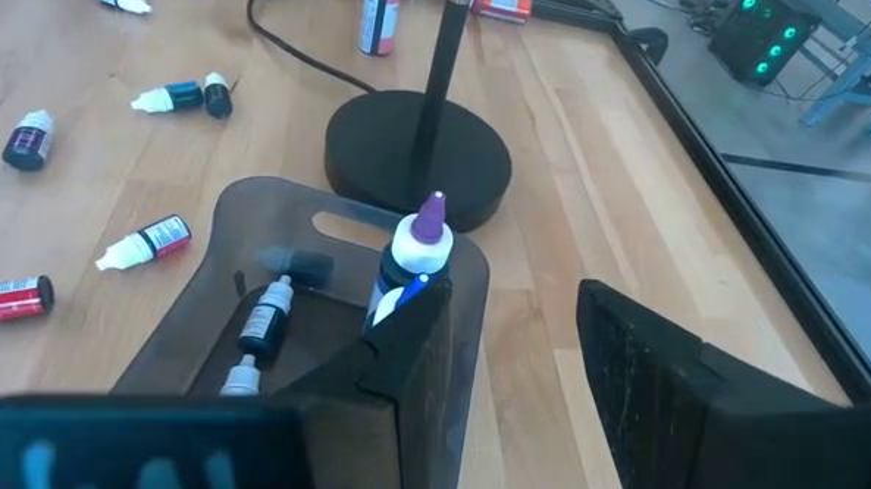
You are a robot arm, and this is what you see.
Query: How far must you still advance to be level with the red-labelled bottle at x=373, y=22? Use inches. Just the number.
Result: 16.6
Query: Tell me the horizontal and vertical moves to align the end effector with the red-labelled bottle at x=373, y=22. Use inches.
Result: 4.2 left, 3.1 up
